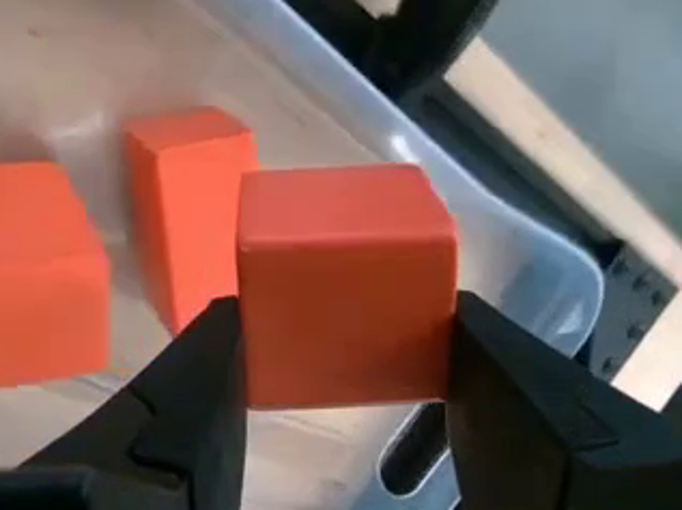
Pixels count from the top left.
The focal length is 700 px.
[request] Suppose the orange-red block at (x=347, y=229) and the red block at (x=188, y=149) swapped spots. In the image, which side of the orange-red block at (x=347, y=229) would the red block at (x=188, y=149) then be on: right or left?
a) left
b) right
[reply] b)
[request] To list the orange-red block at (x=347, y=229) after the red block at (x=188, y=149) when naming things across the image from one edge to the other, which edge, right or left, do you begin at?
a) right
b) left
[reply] b)
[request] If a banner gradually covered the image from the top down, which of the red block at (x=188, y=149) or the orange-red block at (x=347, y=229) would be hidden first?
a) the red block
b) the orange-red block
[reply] a)
